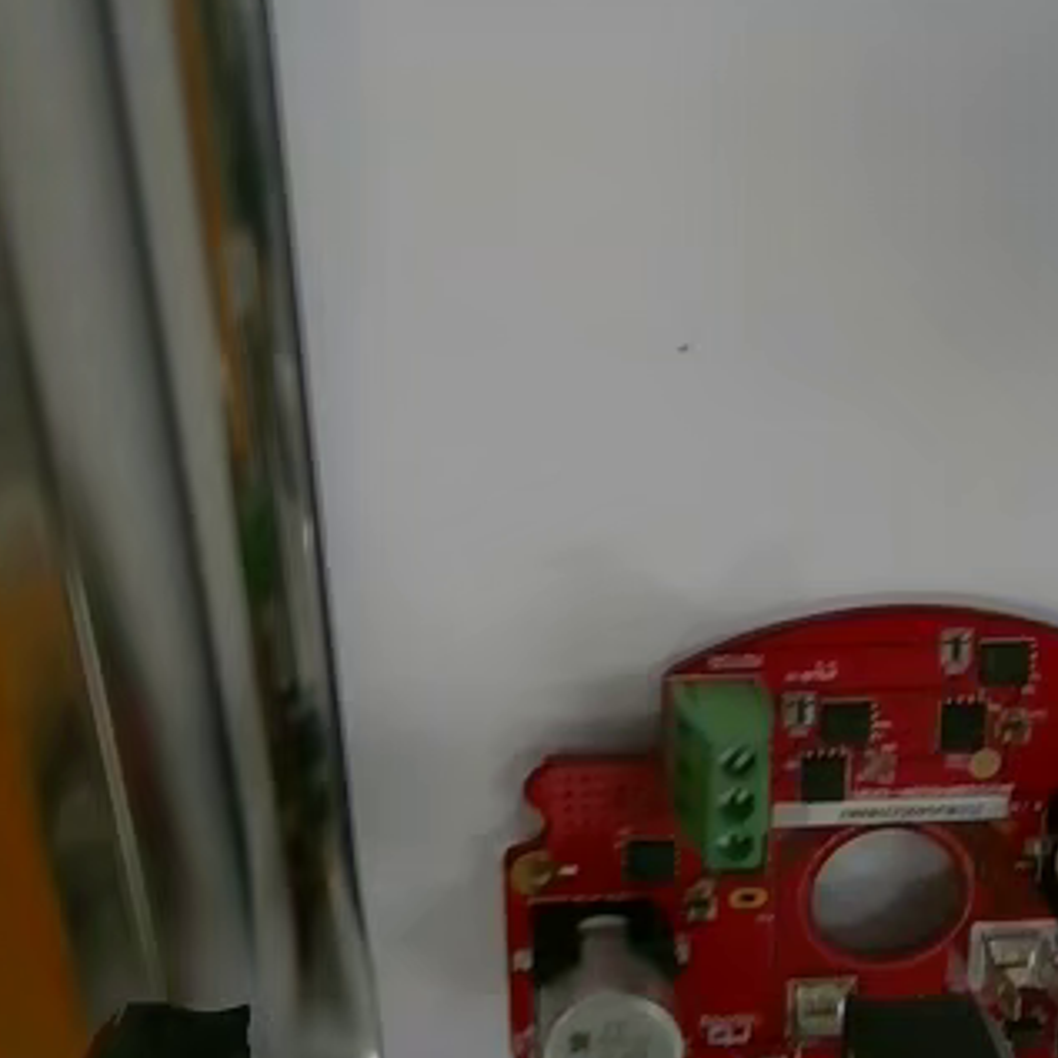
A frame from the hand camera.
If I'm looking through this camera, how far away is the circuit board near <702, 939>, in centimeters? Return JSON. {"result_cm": 15.7}
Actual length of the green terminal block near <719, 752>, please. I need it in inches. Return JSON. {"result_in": 0.8}
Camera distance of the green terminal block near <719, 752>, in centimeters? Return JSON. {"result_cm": 13.7}
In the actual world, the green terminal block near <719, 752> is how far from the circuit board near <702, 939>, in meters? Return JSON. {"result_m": 0.034}
